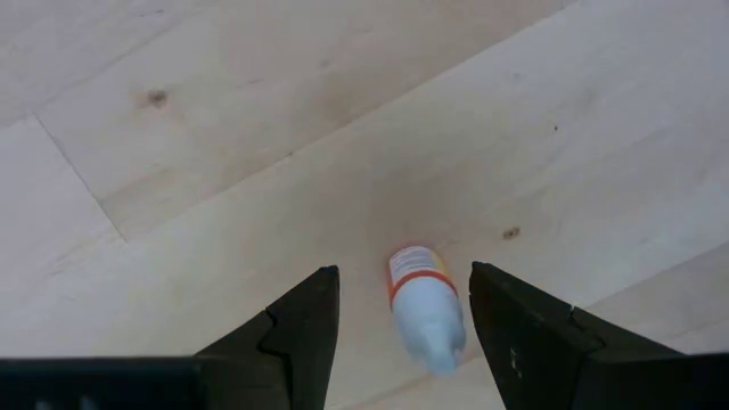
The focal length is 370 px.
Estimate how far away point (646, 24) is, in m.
0.106
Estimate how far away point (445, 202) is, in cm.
11.7
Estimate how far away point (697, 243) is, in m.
0.123
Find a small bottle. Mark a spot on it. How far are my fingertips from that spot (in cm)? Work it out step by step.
Where the fingertips would meet: pixel (401, 273), depth: about 11.0 cm
Small bottle: pixel (424, 295), depth: about 9.3 cm
Ahead = object depth - fingertip depth = 9.3 - 11.0 = -1.7 cm
Right of the fingertips: about 0.4 cm
Down from the fingertips: about 0.3 cm
Distance = sqrt(ahead^2 + right^2 + down^2) = sqrt((-1.7)^2 + 0.4^2 + 0.3^2) = 1.8 cm
